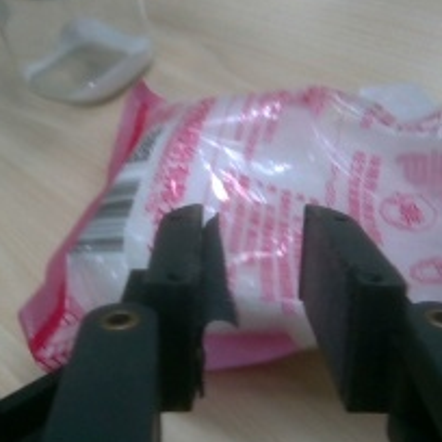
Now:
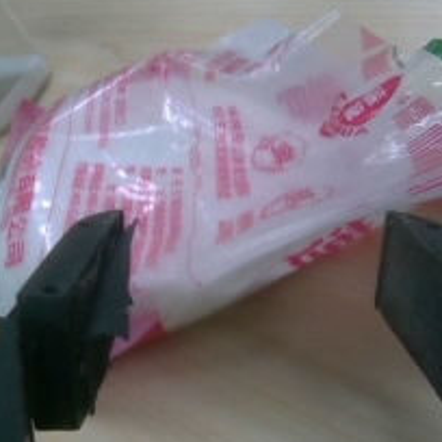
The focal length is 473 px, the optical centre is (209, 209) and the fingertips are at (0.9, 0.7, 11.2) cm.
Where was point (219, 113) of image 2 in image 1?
[360, 159]
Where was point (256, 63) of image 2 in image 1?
[405, 124]
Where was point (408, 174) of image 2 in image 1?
out of view
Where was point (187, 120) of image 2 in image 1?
[328, 155]
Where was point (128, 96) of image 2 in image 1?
[280, 118]
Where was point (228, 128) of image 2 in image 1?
[364, 175]
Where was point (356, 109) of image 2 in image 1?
out of view
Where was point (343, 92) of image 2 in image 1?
out of view
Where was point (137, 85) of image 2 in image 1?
[289, 110]
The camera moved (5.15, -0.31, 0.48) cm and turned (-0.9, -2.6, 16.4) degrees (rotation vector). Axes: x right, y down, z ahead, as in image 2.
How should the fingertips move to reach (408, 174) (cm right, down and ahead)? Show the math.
In image 1: out of view, so can't triangulate
Depth by eye ≈ 10.7 cm
Right of the camera = (x - centre x) × depth / focal length = (408 - 209) × 10.7 / 473 = 4.5 cm
Down from the camera = (y - centre y) × depth / focal length = (174 - 209) × 10.7 / 473 = -0.8 cm
Offset = (right, down, depth) - fingertips = (4.5, -0.8, 10.7) - (0.9, 0.7, 11.2) = (3.6, -1.5, -0.5) cm
Between the fingers? maybe
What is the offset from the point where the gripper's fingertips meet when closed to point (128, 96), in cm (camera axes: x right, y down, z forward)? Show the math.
In image 1: (280, 118)
Lens distortion: small
Without the rotation = (280, 118) rotated by (0.9, 2.6, -16.4) degrees = (272, 90)
Parallax in x = 272 - 128 = 144 px
Pixels from centre = 272 - 209 = 63 px
Depth = (focal length × move right - pixels from centre × move ahead) / parallax = (473 × 5.15 - 63 × 0.48) / 144 = (2435.95 - 30.24) / 144 = 2405.71 / 144 = 16.7 cm
Right of the camera = (x - centre x) × depth / focal length = (128 - 209) × 16.7 / 473 = -2.9 cm
Down from the camera = (y - centre y) × depth / focal length = (96 - 209) × 16.7 / 473 = -4.0 cm
Offset = (right, down, depth) - fingertips = (-2.9, -4.0, 16.7) - (0.9, 0.7, 11.2) = (-3.8, -4.7, 5.5) cm
Between the fingers? no
